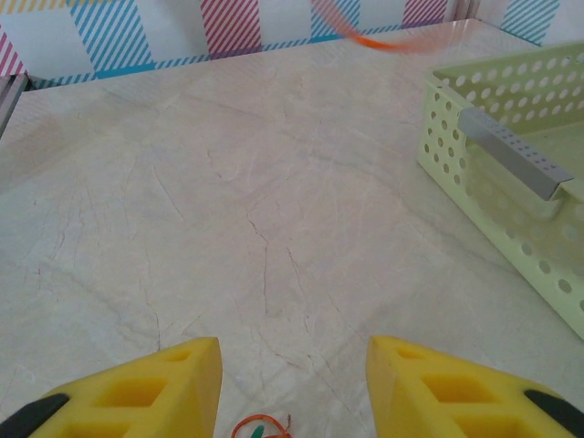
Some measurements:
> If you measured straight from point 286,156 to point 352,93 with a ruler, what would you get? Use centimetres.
About 14.7 centimetres.
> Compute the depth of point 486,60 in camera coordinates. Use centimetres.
Close to 28.3 centimetres.
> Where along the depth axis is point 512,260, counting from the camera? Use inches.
Somewhere near 9.4 inches.
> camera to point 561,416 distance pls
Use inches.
Depth: 2.2 inches.
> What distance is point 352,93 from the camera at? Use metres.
Somewhere near 0.427 metres.
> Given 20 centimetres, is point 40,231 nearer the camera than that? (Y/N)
N
